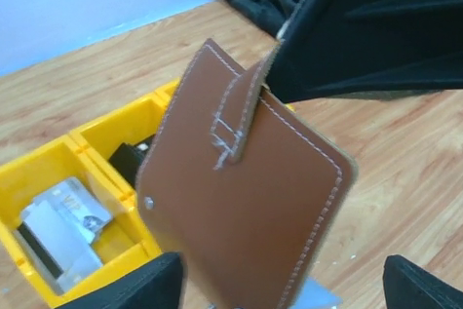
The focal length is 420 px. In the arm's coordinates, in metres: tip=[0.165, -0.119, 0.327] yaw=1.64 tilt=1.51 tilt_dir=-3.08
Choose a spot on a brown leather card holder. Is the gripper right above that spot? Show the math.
Brown leather card holder: pixel (250, 203)
Going straight down, the gripper lands at: (278, 259)
Gap right in the image ≈ -0.010 m
Gap up in the image ≈ 0.011 m
Image right, in the arm's axes = (cos(yaw), sin(yaw)) = (cos(1.64), sin(1.64)) = (-0.069, 0.998)
Image up, in the arm's axes = (-sin(yaw), cos(yaw)) = (-0.998, -0.069)
Move = gap right × image right + gap up × image up = -0.010 × (-0.069, 0.998) + 0.011 × (-0.998, -0.069) = (-0.010, -0.011) m
New position = tip + move = (0.165, -0.119) + (-0.010, -0.011) = (0.155, -0.130) m
Distance to move = √((-0.010)² + (-0.011)²) = 0.015 m
Lined up (within 0.02 m)? 0.015 < 0.02, so yes
